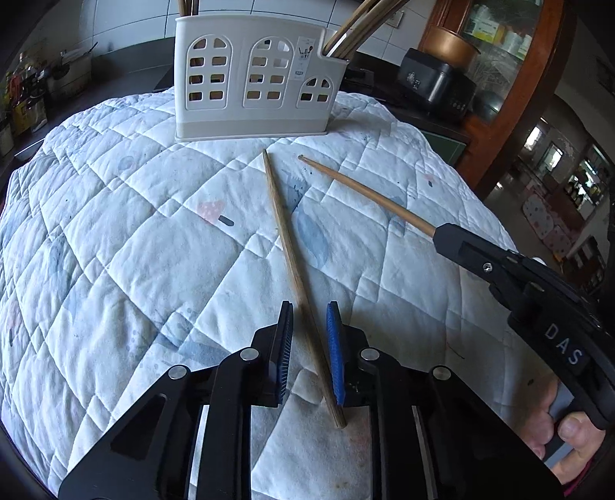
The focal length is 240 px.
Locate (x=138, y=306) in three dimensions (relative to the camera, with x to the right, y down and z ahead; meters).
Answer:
(-0.102, 0.034, 0.111)

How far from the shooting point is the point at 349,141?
0.293 meters

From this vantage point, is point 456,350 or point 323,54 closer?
point 456,350

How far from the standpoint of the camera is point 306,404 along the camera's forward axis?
4.13 inches

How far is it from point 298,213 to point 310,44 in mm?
182

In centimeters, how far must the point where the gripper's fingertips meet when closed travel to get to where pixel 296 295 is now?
1.5

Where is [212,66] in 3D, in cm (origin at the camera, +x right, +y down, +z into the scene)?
(-9.5, -17.6, 16.5)

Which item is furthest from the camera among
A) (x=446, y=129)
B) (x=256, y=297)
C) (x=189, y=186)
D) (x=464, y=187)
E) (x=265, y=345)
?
(x=446, y=129)

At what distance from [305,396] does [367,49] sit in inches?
50.18

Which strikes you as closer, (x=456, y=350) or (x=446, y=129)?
(x=456, y=350)

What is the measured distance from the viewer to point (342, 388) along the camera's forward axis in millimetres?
67

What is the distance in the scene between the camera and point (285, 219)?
0.582ft

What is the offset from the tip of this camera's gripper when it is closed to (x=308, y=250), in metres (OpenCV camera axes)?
(-0.001, -0.034, 0.037)

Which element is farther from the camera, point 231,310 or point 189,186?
point 189,186

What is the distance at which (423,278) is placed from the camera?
17.7 centimetres

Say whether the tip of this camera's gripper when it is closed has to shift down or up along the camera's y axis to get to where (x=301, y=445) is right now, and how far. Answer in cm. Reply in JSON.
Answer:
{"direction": "down", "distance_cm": 6.4}

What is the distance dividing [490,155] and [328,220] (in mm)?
989

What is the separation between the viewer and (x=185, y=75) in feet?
0.532

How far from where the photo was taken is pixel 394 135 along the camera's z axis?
0.358m

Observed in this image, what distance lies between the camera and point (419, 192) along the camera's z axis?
25.9cm

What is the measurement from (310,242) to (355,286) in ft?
0.148

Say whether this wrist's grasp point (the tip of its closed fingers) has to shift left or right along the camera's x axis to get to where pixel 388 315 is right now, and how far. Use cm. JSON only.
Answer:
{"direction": "right", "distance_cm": 5.3}

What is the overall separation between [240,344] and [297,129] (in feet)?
0.820

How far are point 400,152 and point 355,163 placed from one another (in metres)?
0.108

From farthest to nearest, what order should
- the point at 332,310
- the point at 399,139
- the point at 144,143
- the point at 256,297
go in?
the point at 399,139 → the point at 144,143 → the point at 256,297 → the point at 332,310

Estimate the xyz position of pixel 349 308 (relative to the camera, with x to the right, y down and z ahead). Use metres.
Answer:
(0.025, 0.038, 0.148)

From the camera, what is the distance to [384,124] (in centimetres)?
37.9
